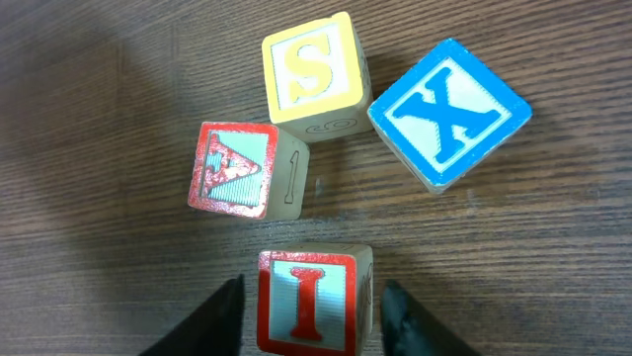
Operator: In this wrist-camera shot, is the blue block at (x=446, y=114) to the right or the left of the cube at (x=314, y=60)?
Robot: Right
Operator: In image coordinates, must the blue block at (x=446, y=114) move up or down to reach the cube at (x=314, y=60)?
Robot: Up
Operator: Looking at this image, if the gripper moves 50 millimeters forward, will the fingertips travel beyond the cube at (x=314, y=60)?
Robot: Yes
